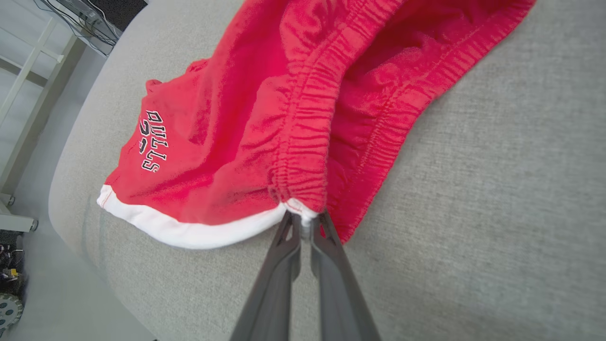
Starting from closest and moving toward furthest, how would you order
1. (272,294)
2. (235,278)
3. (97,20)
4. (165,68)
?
(272,294), (235,278), (165,68), (97,20)

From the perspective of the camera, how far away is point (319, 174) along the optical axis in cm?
9.6

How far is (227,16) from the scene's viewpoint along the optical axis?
0.862 ft

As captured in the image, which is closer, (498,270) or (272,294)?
(272,294)

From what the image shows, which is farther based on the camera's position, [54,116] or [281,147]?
[54,116]

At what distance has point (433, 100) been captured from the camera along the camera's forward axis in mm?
129

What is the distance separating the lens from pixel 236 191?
133mm

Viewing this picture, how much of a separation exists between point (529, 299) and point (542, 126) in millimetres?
79

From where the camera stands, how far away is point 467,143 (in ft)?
0.383

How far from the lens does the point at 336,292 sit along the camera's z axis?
63 mm

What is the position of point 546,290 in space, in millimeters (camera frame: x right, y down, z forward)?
(101, 42, 92)

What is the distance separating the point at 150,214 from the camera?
0.208 meters

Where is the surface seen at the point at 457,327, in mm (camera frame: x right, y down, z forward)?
(71, 63, 104)

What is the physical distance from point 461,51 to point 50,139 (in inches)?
92.09

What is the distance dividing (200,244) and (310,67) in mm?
144

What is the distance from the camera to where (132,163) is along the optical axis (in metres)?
0.234

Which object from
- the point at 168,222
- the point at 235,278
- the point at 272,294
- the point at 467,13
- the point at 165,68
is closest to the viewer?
the point at 272,294

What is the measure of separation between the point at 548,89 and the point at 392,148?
78 mm

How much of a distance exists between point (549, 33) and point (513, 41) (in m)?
0.017

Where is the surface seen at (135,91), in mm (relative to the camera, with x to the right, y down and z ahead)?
(-229, -133, 314)

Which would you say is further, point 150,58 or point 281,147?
point 150,58

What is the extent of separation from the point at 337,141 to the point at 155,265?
7.87 inches

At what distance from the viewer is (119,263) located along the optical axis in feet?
0.808
